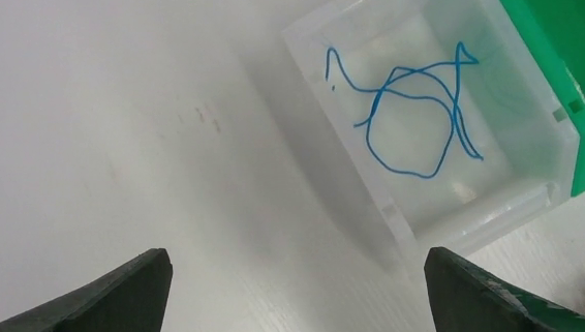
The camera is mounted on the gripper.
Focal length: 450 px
[request] How far away from the viewer does point (299, 241) sit?
[reply] 13.1in from the camera.
[request] How far away from the viewer does point (103, 187) sit?
[reply] 13.6in.
[request] I'd like the distance from the camera to point (201, 47).
[reply] Somewhere near 13.9in.
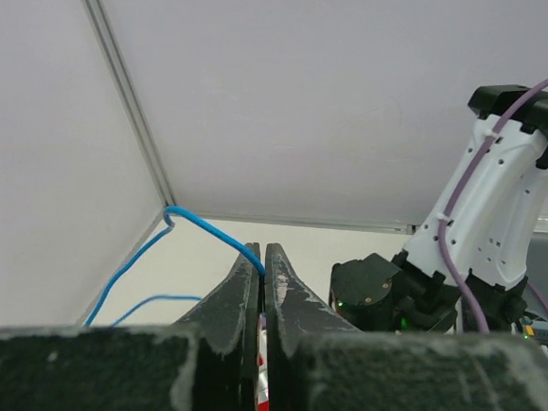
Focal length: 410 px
[request] How far away from the viewer does point (318, 123) sit?
[reply] 34.4in from the camera.
[request] How far away from the viewer does point (436, 262) sit?
[reply] 16.8in.
[request] I'd like the distance from the camera to point (70, 165).
[reply] Somewhere near 32.4in.
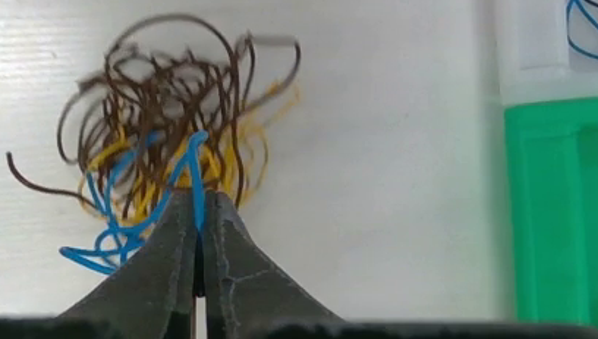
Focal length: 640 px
[request] How far away from the viewer does point (214, 203) sit?
[reply] 5.2in from the camera.
[request] How far away from the viewer does point (463, 69) sit?
[reply] 12.9in.
[request] I'd like the distance from the camera to point (421, 113).
[reply] Somewhere near 12.6in.
